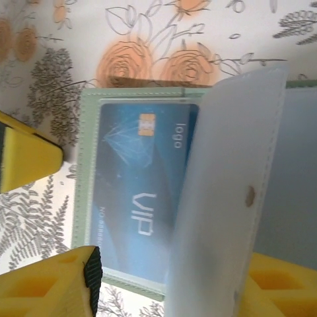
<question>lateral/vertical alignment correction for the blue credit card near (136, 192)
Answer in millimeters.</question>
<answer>left: 8 mm, up: 3 mm</answer>
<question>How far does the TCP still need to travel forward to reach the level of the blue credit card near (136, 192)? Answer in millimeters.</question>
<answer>approx. 40 mm</answer>
